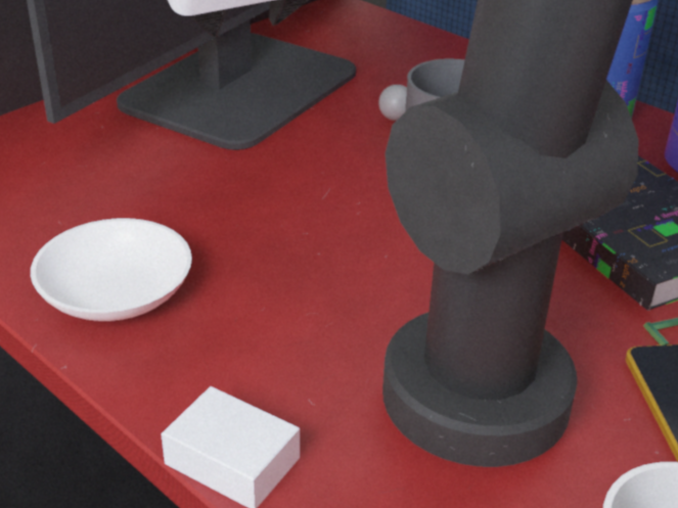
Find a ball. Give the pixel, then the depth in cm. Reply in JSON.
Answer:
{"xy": [393, 101], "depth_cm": 93.2}

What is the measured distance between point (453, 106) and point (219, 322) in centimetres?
28.2

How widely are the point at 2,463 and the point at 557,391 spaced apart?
0.789 m

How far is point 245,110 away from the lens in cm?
94.4

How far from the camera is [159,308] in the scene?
0.709 meters

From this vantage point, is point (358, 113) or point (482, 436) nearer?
point (482, 436)

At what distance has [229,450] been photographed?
56.2 centimetres

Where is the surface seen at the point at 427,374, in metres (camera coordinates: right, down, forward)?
(0.056, 0.076, 0.607)

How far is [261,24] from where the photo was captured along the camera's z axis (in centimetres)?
114.6

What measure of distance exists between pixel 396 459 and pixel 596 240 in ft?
0.870

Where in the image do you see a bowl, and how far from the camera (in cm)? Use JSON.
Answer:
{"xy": [111, 269], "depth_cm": 74.0}

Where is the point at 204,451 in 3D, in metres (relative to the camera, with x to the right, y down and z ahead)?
(-0.078, 0.115, 0.560)

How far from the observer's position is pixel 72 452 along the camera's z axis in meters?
1.232

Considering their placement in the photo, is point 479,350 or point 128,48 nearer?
point 479,350

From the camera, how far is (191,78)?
100.1cm

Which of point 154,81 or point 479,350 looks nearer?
point 479,350

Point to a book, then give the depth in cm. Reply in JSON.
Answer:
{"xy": [667, 242], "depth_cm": 75.0}

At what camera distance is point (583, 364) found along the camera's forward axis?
2.202ft

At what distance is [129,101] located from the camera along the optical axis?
3.133 ft

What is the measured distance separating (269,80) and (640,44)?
365 millimetres
